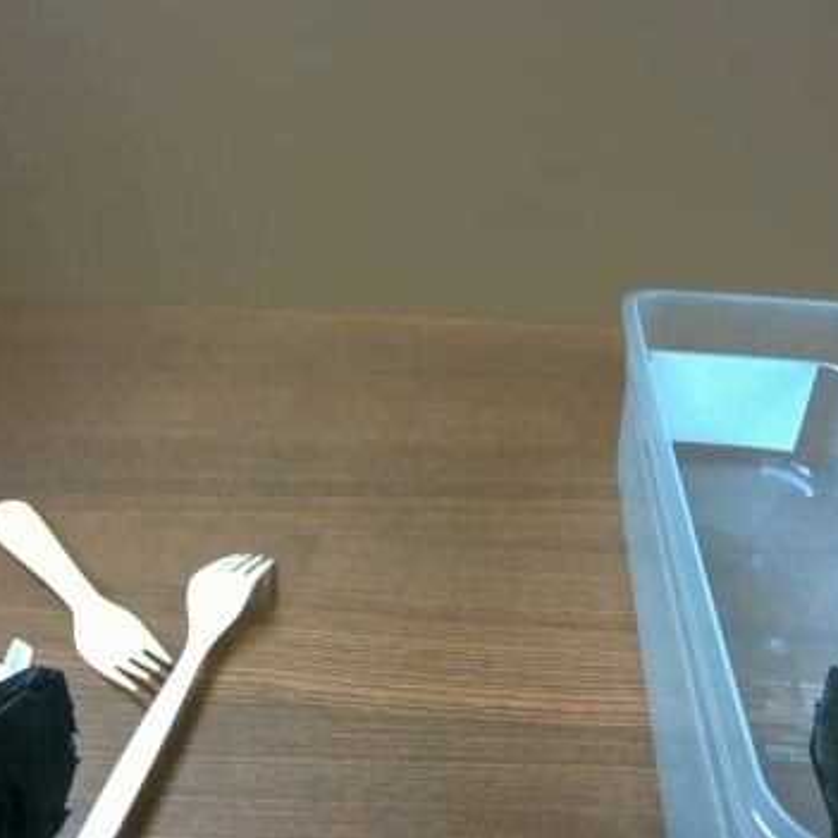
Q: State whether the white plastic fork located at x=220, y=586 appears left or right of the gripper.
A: Left
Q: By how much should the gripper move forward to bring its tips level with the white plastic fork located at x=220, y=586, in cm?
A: Around 19.9 cm
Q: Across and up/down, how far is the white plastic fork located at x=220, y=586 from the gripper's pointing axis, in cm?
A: Left 9.8 cm / down 13.4 cm
